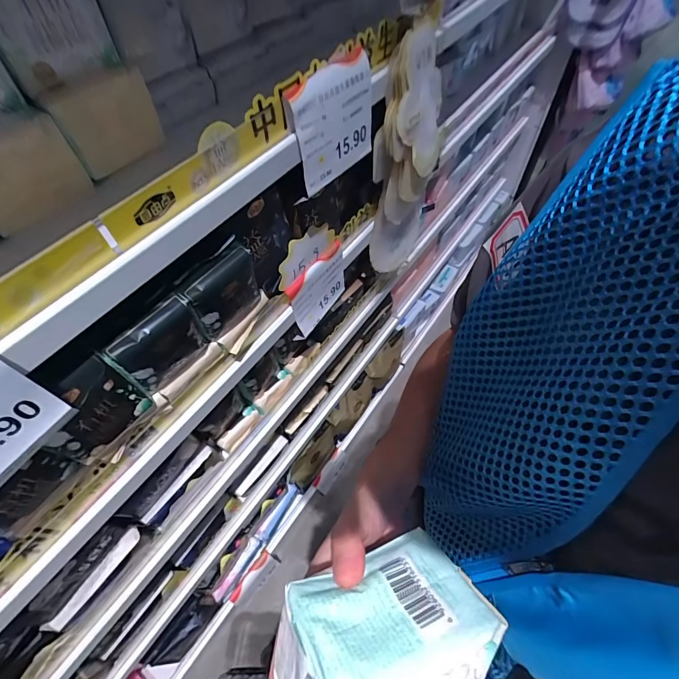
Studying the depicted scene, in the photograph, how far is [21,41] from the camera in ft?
0.964

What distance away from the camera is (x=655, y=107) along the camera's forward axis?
0.196m

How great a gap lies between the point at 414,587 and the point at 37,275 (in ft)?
1.092

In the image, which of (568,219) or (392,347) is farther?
(392,347)

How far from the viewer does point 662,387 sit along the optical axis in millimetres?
171

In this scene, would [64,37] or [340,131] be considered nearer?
[64,37]

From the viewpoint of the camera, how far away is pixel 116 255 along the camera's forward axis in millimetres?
320

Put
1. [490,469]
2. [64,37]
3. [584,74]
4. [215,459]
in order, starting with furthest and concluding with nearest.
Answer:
[584,74] → [215,459] → [64,37] → [490,469]

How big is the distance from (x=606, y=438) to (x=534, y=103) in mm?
1672

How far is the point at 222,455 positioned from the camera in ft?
2.369

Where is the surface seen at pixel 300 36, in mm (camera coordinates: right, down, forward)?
(-52, -400, 487)

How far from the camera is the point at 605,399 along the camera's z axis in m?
0.188

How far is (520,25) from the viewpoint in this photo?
1148 millimetres

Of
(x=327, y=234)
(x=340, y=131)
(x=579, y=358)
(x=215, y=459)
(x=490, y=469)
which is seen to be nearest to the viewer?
(x=579, y=358)

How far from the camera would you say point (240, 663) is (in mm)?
1159

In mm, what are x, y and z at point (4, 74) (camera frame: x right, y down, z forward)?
(-268, -212, 296)

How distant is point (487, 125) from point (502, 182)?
1.851ft

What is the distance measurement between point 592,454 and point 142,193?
1.221 ft

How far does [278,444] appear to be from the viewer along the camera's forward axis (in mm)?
907

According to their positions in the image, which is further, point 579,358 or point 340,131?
point 340,131

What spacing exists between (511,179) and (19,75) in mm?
1783

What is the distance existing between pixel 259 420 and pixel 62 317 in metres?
0.490

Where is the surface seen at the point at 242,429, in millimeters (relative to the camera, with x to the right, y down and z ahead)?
(-190, 176, 719)
